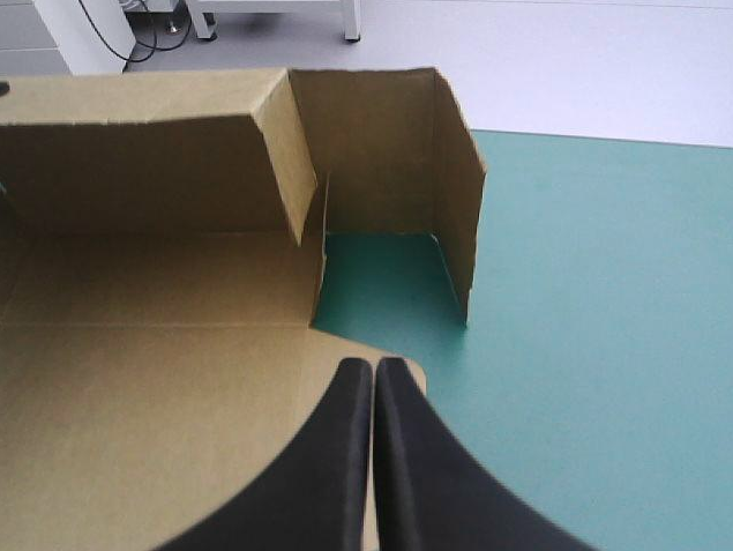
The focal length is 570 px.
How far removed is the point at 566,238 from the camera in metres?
0.519

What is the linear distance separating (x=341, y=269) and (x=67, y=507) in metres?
0.268

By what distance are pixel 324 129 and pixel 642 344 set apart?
0.993ft

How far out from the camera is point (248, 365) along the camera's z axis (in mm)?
459

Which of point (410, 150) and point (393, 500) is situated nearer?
point (393, 500)

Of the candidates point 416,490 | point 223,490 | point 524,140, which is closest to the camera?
point 416,490

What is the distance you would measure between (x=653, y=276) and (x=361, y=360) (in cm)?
45.2

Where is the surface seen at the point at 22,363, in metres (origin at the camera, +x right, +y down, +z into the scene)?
(-0.274, 0.069, 0.462)

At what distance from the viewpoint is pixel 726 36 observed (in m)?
1.364

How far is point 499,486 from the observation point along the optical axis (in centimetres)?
7.6

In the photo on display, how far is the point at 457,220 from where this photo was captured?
445mm

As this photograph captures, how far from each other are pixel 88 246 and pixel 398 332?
298mm

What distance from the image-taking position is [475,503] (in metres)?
0.071

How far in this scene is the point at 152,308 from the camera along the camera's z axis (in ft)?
1.603

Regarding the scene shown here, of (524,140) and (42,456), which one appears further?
(524,140)

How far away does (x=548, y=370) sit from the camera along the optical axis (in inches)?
17.70

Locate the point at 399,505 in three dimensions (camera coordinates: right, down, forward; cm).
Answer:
(0.4, 2.8, 7.2)

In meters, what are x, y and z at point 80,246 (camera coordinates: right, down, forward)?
(-0.264, -0.027, 0.530)

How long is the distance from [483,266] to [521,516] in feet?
1.471

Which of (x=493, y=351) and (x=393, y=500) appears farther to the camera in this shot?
(x=493, y=351)

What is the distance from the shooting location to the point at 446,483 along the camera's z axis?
0.076 m

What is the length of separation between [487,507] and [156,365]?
1.413 feet

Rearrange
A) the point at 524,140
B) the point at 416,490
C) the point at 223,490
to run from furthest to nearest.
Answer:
the point at 524,140, the point at 223,490, the point at 416,490
